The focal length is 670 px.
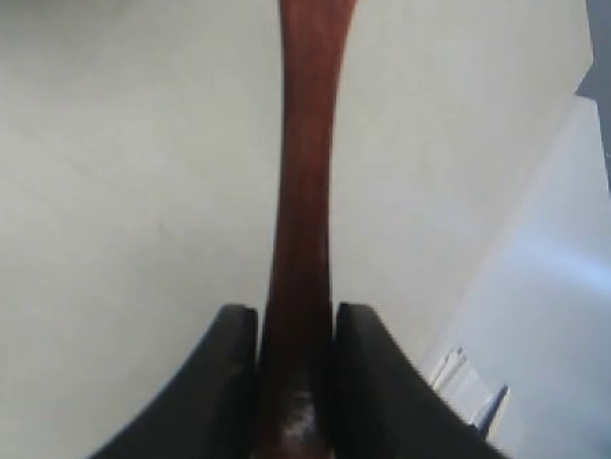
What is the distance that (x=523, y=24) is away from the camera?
1.389ft

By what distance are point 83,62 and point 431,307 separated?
0.331m

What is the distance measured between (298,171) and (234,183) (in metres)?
0.187

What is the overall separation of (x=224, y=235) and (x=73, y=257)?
0.234 feet

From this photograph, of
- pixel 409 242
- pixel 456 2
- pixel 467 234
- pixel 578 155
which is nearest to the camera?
pixel 456 2

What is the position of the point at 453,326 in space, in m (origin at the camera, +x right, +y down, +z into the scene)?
(0.112, 0.073, 0.521)

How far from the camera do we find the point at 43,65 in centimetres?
20.1

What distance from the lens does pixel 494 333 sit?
591 millimetres

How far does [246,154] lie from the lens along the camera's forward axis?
0.282 metres

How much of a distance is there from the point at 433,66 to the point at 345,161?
0.258 feet

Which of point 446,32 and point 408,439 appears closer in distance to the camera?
point 408,439

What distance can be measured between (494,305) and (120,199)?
400 mm

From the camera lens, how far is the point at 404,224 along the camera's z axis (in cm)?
40.8

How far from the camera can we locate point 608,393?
1102 millimetres

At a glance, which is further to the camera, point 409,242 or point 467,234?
point 467,234

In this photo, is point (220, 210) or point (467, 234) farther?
point (467, 234)

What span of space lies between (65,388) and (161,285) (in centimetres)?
5.1

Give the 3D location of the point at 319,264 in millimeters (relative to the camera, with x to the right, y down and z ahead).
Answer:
(2, 5, 102)

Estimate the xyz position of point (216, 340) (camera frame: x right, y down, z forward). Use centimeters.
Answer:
(-1.3, 1.6, 10.2)

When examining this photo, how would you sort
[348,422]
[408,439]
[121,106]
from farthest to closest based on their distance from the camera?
[121,106]
[348,422]
[408,439]

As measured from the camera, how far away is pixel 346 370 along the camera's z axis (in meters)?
0.099

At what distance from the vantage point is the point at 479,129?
43.4 centimetres

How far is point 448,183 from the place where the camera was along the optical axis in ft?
1.413
